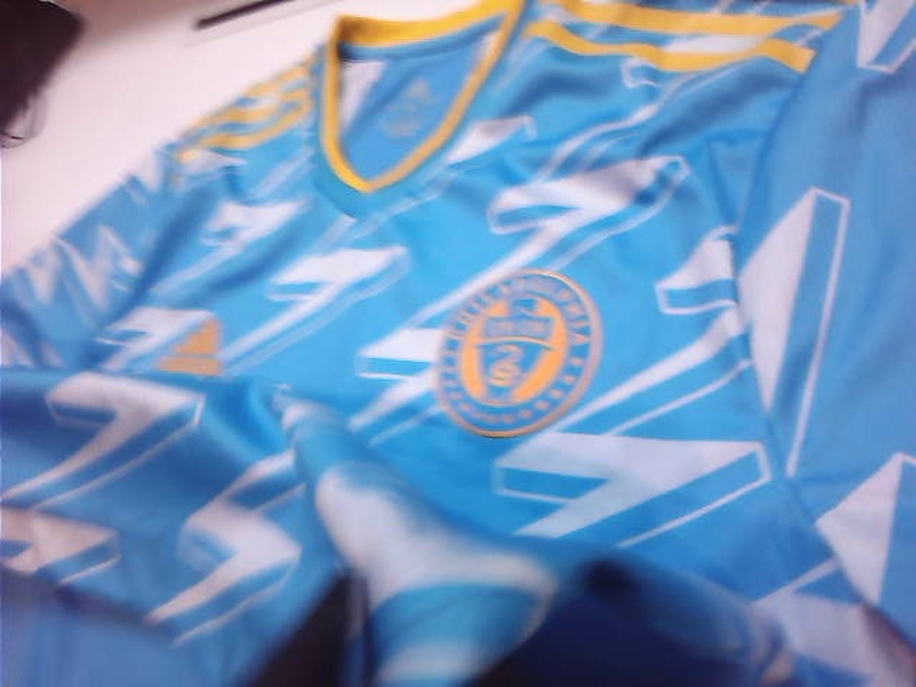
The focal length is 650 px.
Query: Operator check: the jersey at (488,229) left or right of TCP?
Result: Right
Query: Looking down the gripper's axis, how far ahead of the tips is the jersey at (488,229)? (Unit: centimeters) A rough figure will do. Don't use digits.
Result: Twenty-three centimetres
